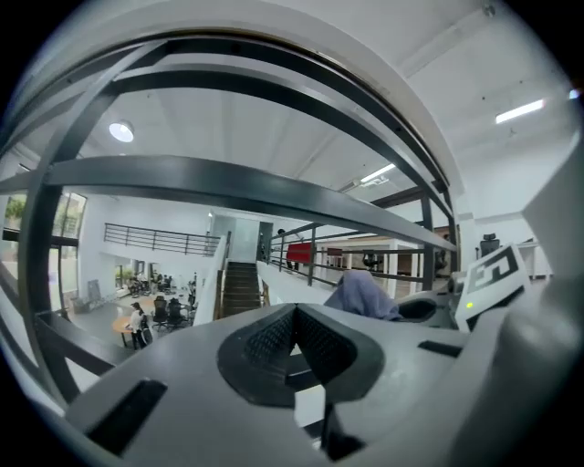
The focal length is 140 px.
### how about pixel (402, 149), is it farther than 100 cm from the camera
Yes

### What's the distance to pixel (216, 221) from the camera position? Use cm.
722.4 cm

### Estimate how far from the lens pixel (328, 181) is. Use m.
5.319 m

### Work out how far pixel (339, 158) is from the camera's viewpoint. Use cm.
392.8 cm

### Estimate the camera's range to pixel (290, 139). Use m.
3.503 m

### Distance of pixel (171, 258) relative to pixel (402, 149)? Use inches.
355.1 in

